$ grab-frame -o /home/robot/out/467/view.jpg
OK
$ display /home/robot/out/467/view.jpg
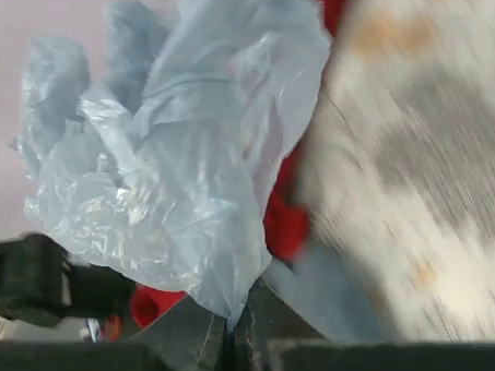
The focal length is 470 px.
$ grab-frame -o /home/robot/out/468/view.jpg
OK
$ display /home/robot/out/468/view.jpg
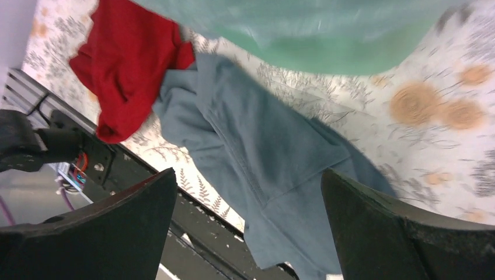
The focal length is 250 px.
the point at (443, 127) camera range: 9.7 inches
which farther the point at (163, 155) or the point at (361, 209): The point at (163, 155)
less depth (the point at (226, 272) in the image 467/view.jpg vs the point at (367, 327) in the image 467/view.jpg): The point at (226, 272) in the image 467/view.jpg
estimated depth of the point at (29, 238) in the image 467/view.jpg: 19.0 inches
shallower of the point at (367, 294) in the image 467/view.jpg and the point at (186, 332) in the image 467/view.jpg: The point at (186, 332) in the image 467/view.jpg
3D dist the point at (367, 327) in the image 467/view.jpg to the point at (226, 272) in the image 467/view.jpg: 7.6 inches
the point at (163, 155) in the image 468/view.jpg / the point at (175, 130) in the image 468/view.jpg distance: 3.4 inches
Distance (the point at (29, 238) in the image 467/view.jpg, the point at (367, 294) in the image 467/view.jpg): 13.8 inches
